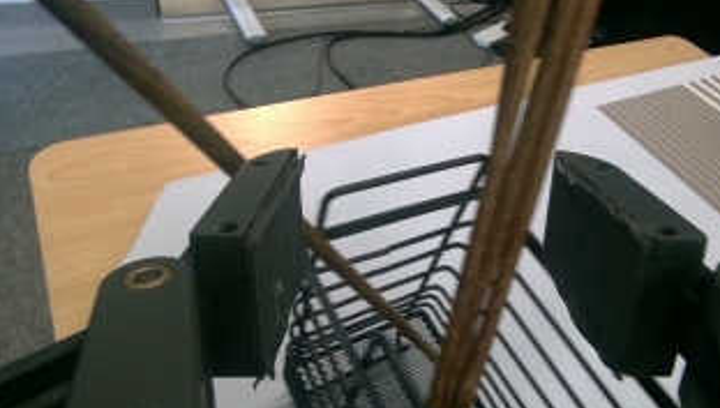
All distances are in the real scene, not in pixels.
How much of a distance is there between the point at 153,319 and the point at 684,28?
1765mm

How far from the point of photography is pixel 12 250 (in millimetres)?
1018

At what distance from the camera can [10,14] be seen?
1.453m

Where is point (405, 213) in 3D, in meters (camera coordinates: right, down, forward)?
(0.016, 0.003, 0.176)

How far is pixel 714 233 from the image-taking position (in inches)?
15.05

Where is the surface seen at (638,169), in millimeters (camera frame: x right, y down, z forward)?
(246, -31, 425)

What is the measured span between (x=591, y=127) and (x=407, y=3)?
5.529 feet

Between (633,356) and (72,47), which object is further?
(72,47)

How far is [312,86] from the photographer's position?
1.523 meters

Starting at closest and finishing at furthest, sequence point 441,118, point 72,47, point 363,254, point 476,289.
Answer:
point 476,289 < point 363,254 < point 441,118 < point 72,47

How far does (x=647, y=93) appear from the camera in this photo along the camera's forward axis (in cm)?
51.7

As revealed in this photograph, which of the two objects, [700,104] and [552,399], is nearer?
[552,399]

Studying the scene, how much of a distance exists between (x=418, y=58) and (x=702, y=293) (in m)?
1.740

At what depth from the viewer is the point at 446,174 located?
38.6 centimetres

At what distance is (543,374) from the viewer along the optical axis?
28.4 centimetres

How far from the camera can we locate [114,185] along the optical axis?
1.165 ft

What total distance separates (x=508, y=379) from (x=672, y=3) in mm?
1600
